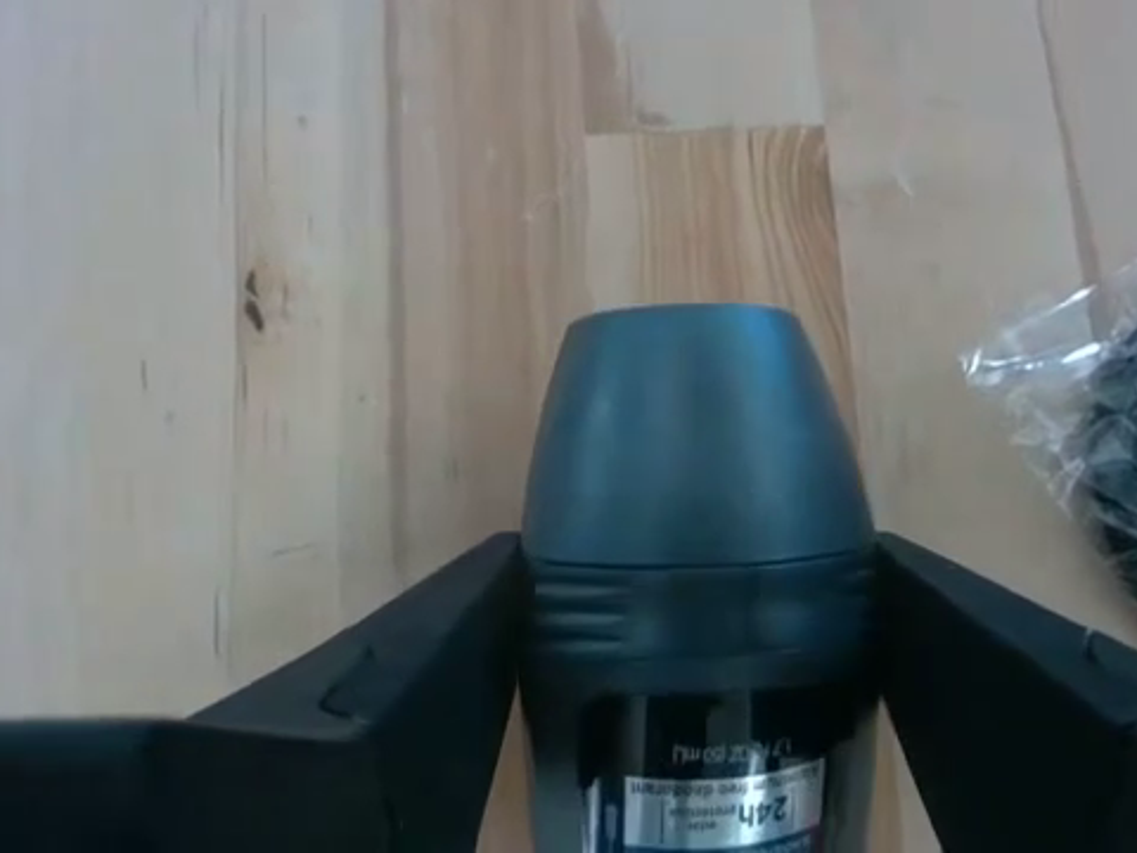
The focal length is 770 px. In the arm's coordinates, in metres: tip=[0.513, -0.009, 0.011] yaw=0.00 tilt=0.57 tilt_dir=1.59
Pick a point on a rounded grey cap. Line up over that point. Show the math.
Rounded grey cap: at (695, 472)
Spot straight below the gripper: (706, 567)
Error right in the image ≈ -0.003 m
Error up in the image ≈ 0.009 m
Image right, in the arm's axes = (cos(yaw), sin(yaw)) = (cos(0.00), sin(0.00)) = (1.000, 0.000)
Image up, in the arm's axes = (-sin(yaw), cos(yaw)) = (0.000, 1.000)
Move = error right × image right + error up × image up = -0.003 × (1.000, 0.000) + 0.009 × (0.000, 1.000) = (-0.003, 0.009) m
Target = tip + move = (0.513, -0.009) + (-0.003, 0.009) = (0.510, 0.000) m
Length of the move = √((-0.003)² + 0.009²) = 0.009 m
Lined up before moving (within 0.02 m)? 0.009 < 0.02, so yes
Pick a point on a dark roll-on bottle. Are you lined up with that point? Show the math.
Dark roll-on bottle: at (702, 553)
Spot straight below the gripper: (706, 567)
Error right in the image ≈ -0.003 m
Error up in the image ≈ 0.000 m
Image right, in the arm's axes = (cos(yaw), sin(yaw)) = (cos(0.00), sin(0.00)) = (1.000, 0.000)
Image up, in the arm's axes = (-sin(yaw), cos(yaw)) = (0.000, 1.000)
Move = error right × image right + error up × image up = -0.003 × (1.000, 0.000) + 0.000 × (0.000, 1.000) = (-0.003, 0.000) m
Target = tip + move = (0.513, -0.009) + (-0.003, 0.000) = (0.510, -0.009) m
Length of the move = √((-0.003)² + 0.000²) = 0.003 m
Lined up (within 0.02 m)? 0.003 < 0.02, so yes
